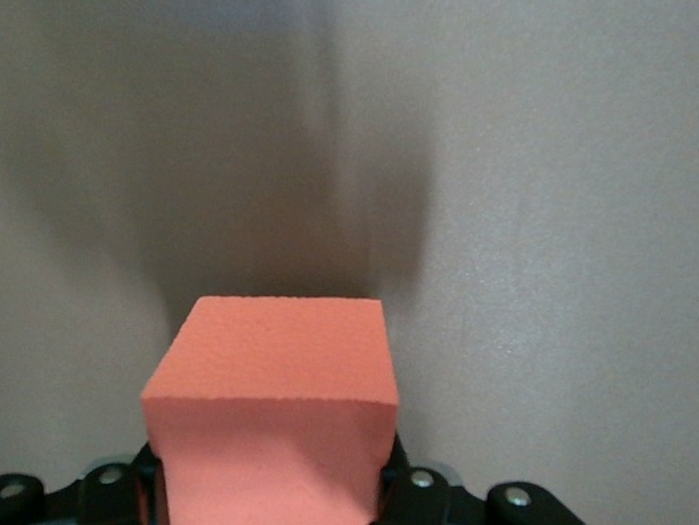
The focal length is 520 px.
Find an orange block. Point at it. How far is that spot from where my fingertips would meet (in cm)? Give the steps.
Where the fingertips would meet: pixel (281, 449), depth ≈ 16.4 cm
Orange block: pixel (270, 400), depth ≈ 11.2 cm
Forward = object depth - fingertip depth = 11.2 - 16.4 = -5.2 cm
Right of the fingertips ≈ 0.1 cm
Down from the fingertips ≈ -3.0 cm
Total distance = sqrt(forward^2 + right^2 + down^2) = sqrt((-5.2)^2 + 0.1^2 + (-3.0)^2) = 6.0 cm
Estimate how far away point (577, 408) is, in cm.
18.4
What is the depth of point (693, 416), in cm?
18.0
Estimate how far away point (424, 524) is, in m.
0.094
